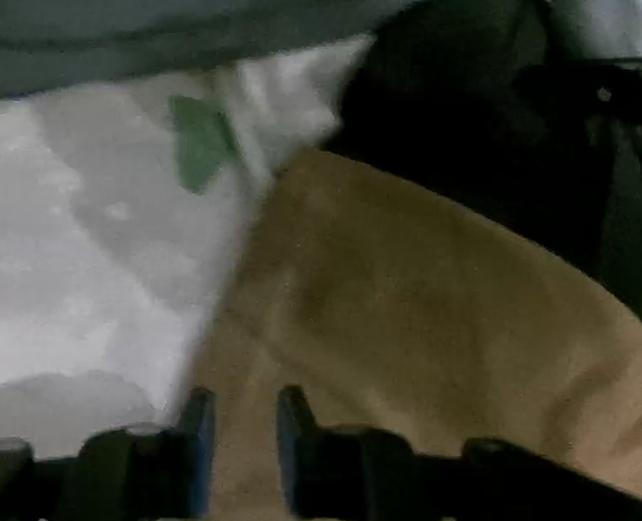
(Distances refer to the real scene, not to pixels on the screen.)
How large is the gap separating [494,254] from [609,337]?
0.074 metres

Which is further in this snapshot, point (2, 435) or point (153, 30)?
point (153, 30)

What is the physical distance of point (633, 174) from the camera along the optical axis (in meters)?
0.320

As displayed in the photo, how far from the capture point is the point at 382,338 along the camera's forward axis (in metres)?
0.255

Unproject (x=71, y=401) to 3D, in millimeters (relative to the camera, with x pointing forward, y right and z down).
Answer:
(192, -82, 47)

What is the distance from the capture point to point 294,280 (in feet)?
0.853

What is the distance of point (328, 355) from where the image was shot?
0.245m

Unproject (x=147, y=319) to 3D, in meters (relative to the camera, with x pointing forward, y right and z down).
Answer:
(0.224, -0.064, 0.022)

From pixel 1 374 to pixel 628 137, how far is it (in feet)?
1.114

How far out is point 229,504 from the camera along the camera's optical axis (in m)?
0.198

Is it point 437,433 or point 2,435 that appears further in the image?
point 437,433

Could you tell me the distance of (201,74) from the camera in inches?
12.02

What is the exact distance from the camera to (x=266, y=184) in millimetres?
284

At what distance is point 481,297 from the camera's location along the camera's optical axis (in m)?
0.269

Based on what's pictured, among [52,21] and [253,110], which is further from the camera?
[253,110]

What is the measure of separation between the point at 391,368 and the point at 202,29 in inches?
6.80

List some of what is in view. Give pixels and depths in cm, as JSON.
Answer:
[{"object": "tan garment", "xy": [419, 319], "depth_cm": 26.3}, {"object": "white sheet", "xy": [82, 268], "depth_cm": 22.1}, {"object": "black garment", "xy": [453, 83], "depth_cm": 29.9}]

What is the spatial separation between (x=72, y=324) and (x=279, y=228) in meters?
0.102
